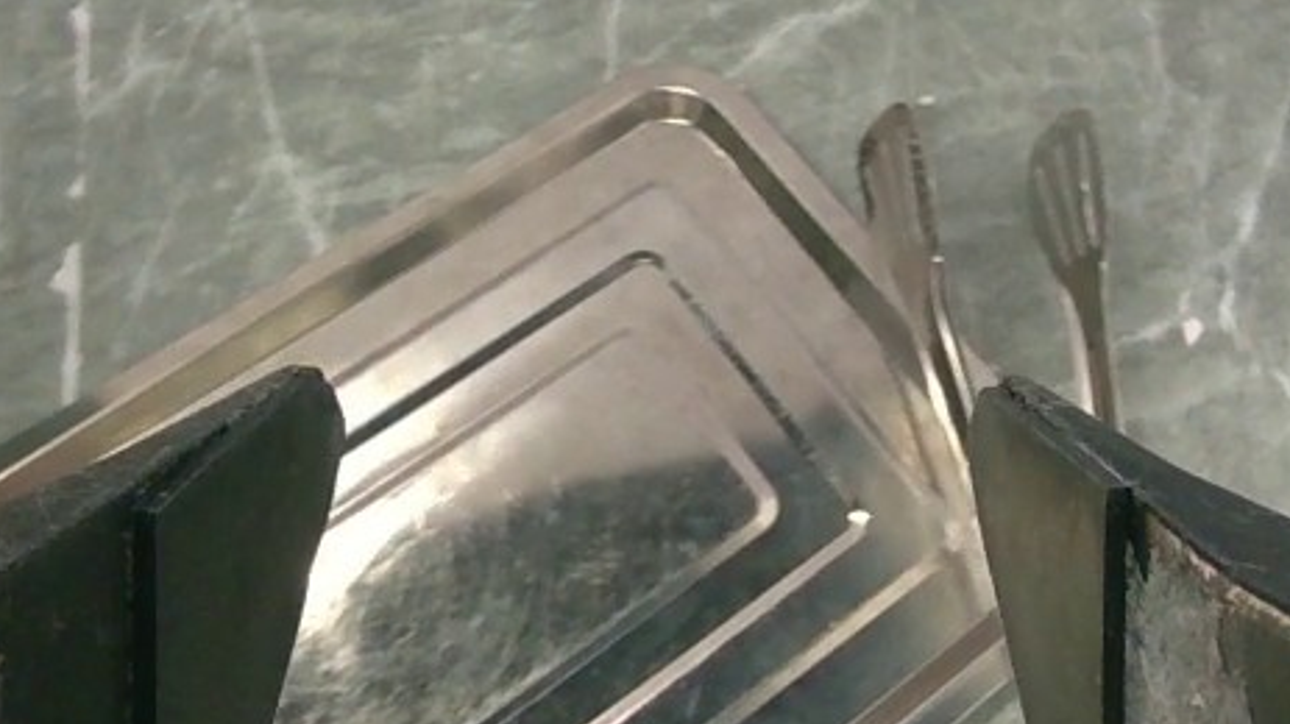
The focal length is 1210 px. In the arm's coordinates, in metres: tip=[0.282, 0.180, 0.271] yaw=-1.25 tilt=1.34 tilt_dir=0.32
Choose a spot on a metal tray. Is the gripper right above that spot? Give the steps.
Metal tray: pixel (647, 625)
Where the gripper would land: (697, 693)
Error right in the picture ≈ -0.016 m
Error up in the picture ≈ 0.021 m
Picture right, in the arm's axes = (cos(yaw), sin(yaw)) = (cos(-1.25), sin(-1.25)) = (0.315, -0.949)
Picture up, in the arm's axes = (-sin(yaw), cos(yaw)) = (0.949, 0.315)
Move = error right × picture right + error up × picture up = -0.016 × (0.315, -0.949) + 0.021 × (0.949, 0.315) = (0.015, 0.022) m
Goal = tip + move = (0.282, 0.180) + (0.015, 0.022) = (0.297, 0.202) m
Length of the move = √(0.015² + 0.022²) = 0.027 m
Lined up (within 0.02 m)? 0.027 ≥ 0.02, so no
